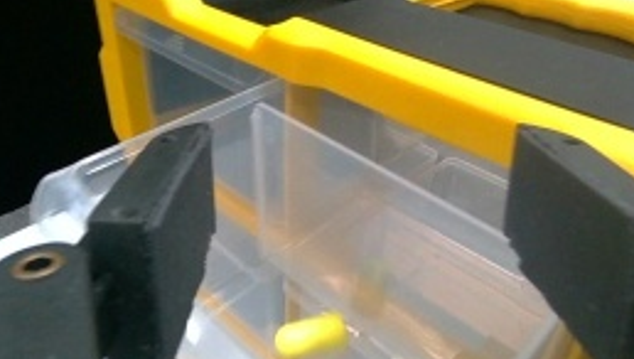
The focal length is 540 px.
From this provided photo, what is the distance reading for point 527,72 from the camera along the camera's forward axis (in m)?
0.16

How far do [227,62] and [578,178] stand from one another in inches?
6.34

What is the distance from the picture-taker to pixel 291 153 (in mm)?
183

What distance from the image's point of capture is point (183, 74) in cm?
25.8

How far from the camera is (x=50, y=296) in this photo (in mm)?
61

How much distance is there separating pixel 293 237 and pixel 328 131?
0.135ft

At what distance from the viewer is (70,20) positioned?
114.4 cm

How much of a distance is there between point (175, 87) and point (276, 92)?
94 millimetres

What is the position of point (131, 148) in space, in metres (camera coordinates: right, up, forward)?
(-0.056, 0.009, 0.161)

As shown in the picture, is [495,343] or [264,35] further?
[264,35]

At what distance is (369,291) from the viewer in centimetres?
18.5

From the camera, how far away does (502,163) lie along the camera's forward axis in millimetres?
145

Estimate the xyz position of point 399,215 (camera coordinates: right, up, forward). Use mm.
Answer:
(25, -10, 162)

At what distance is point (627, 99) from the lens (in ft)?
0.48

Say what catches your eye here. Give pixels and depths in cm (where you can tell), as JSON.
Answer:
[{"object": "clear plastic drawer", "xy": [335, 212]}, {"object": "yellow carry handle", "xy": [581, 15], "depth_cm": 23.2}]

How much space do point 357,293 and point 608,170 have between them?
12.0 centimetres

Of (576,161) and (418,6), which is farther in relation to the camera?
(418,6)

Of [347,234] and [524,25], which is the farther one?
[524,25]
